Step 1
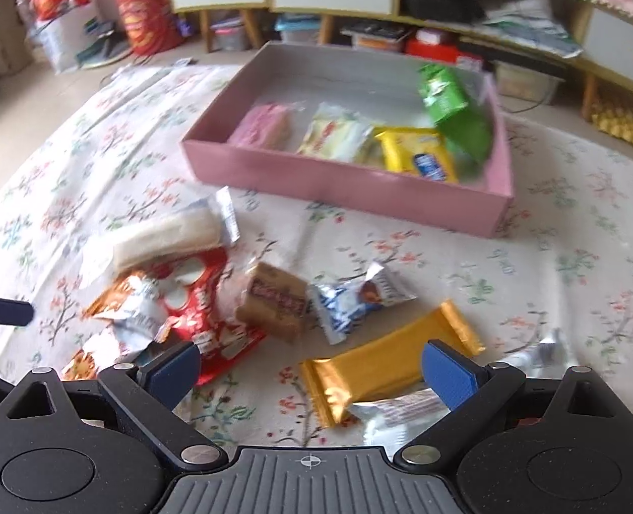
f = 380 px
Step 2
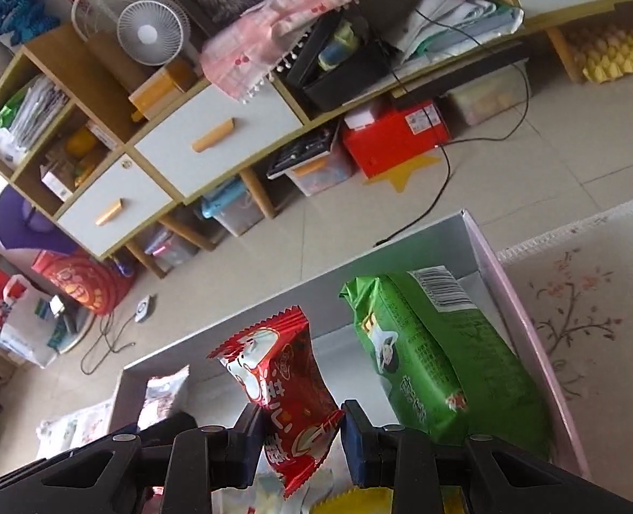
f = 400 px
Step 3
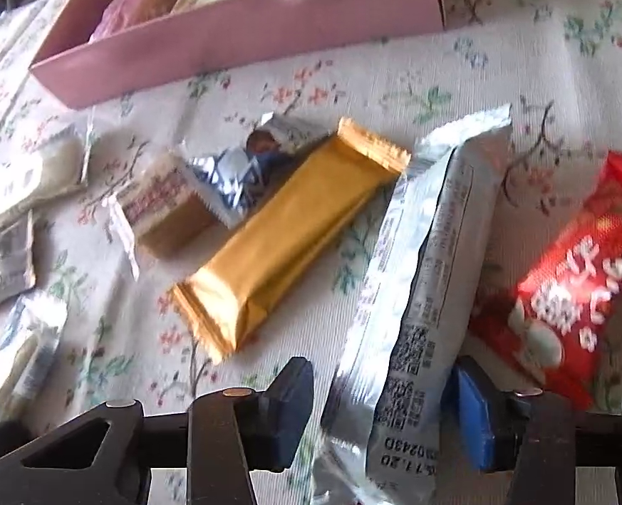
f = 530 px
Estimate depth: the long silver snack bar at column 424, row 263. The z-distance from the camera to the long silver snack bar at column 424, row 263 is 12.5 cm.
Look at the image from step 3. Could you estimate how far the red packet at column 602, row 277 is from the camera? The red packet at column 602, row 277 has a depth from the camera of 12.8 cm.
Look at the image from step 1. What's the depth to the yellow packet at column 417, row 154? The yellow packet at column 417, row 154 is at a depth of 28.9 cm.
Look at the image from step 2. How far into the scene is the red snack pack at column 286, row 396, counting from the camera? From where the picture was taken, the red snack pack at column 286, row 396 is about 12.4 cm away.
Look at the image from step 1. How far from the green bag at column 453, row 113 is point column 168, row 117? From point column 168, row 117 to the green bag at column 453, row 113 it is 29.6 cm.
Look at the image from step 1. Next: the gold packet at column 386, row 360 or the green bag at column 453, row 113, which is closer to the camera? Depth-wise, of the gold packet at column 386, row 360 and the green bag at column 453, row 113, the nearer is the gold packet.
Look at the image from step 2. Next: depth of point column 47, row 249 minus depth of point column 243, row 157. Subtracting the depth of point column 243, row 157 from that of point column 47, row 249 gives 19.2 cm.
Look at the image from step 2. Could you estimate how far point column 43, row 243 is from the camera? Judging by eye, point column 43, row 243 is 110.6 cm from the camera.
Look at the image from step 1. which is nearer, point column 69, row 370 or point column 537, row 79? Point column 69, row 370 and point column 537, row 79 differ in depth, and the closer of them is point column 69, row 370.
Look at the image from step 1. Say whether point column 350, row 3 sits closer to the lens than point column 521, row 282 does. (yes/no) no
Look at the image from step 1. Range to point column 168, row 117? The distance from the camera to point column 168, row 117 comes out to 37.7 cm.
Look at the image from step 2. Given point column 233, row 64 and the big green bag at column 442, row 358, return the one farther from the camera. Of point column 233, row 64 and the big green bag at column 442, row 358, the more remote from the camera is point column 233, row 64.
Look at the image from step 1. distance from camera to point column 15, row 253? The z-distance from the camera to point column 15, row 253 is 27.9 cm.
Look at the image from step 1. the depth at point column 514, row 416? Looking through the camera, point column 514, row 416 is about 7.4 cm away.
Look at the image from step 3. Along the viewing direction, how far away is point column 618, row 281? The camera is separated from point column 618, row 281 by 12.4 cm.
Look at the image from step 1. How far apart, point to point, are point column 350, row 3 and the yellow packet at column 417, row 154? The vector from point column 350, row 3 to the yellow packet at column 417, row 154 has a length of 88.3 cm.
